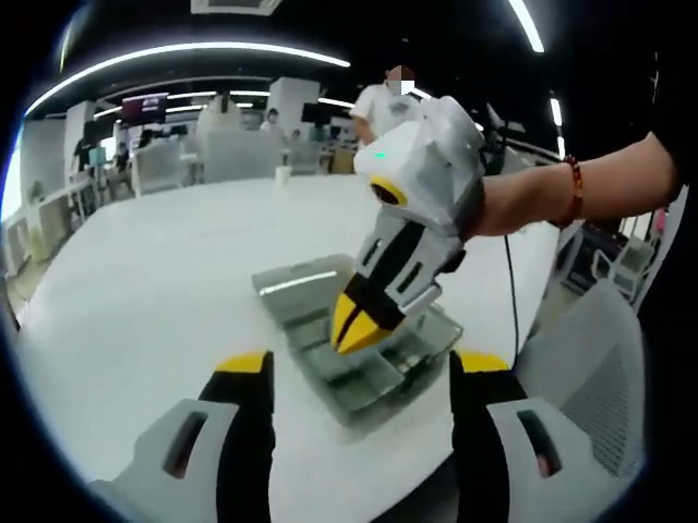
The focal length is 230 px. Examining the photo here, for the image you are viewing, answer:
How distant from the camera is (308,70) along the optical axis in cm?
377.7

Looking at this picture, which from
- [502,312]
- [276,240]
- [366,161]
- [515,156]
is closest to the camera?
[366,161]

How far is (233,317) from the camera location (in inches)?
10.45

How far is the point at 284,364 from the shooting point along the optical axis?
222mm

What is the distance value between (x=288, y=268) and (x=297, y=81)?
549.0cm

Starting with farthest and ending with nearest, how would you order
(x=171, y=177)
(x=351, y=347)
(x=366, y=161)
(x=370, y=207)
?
(x=171, y=177)
(x=370, y=207)
(x=351, y=347)
(x=366, y=161)

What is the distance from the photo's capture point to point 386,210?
18.7 centimetres

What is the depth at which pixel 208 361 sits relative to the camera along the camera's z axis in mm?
198

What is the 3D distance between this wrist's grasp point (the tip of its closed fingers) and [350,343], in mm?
54

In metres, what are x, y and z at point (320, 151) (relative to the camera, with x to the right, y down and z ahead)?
(-0.508, -1.336, 2.811)

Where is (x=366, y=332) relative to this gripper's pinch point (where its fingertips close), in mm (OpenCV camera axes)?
(9, 9, 44)

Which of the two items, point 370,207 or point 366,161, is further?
point 370,207

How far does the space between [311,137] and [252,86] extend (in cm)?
247.9

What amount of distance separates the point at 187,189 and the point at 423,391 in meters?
1.113

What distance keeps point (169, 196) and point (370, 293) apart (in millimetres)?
970

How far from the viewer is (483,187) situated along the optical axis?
0.490 feet

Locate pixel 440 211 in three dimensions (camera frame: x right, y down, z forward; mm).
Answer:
(48, -25, 129)

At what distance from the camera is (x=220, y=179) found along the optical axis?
3.380ft

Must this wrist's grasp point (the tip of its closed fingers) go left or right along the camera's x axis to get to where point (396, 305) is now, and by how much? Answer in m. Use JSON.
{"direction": "right", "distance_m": 0.030}

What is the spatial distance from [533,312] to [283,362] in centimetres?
44.3

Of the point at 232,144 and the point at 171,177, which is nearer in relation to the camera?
the point at 232,144

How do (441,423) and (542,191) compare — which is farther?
(441,423)

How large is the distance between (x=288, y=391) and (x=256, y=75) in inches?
231.29

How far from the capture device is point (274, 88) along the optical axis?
4006 mm

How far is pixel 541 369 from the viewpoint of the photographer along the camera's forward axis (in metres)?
0.211

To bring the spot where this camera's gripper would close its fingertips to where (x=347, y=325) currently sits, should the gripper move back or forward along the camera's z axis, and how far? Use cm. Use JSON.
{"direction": "forward", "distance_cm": 6.2}

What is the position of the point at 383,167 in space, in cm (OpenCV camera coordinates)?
(1.4, -4.9, 12.4)
